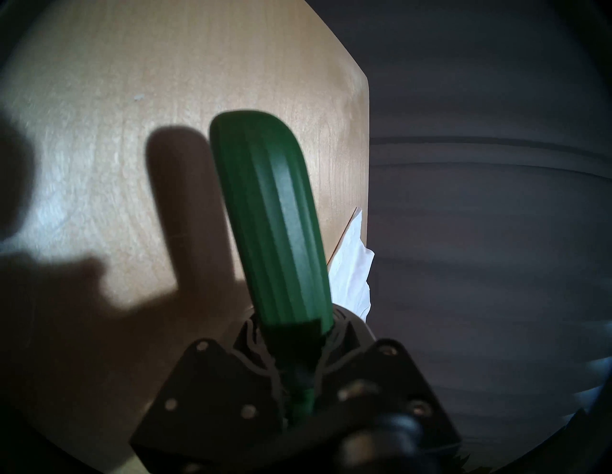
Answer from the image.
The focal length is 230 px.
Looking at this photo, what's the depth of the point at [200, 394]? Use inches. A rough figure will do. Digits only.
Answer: 2
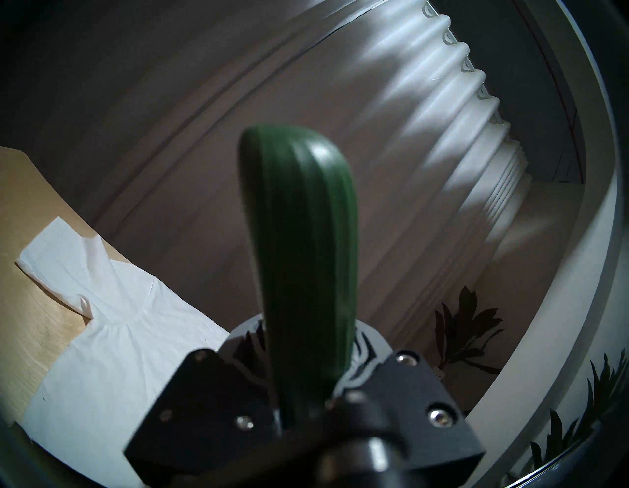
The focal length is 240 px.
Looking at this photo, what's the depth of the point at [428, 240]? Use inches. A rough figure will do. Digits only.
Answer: 54
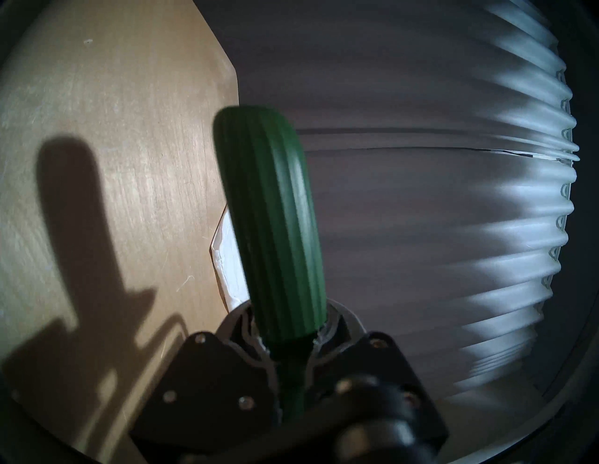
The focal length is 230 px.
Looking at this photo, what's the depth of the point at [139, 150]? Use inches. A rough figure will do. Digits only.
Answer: 5
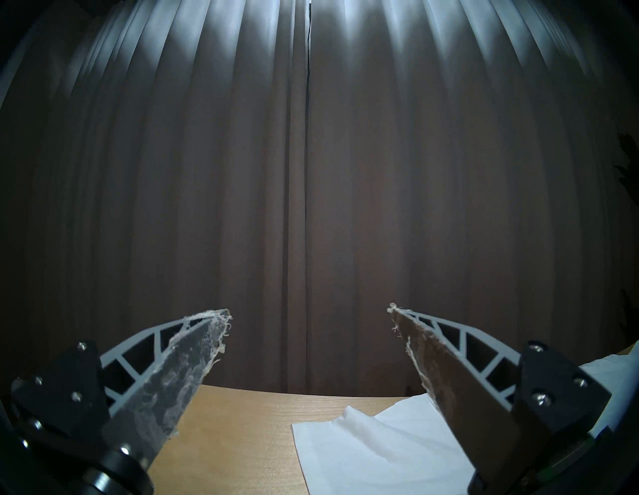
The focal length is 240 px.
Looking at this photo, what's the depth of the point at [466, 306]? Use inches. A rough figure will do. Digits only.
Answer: 35
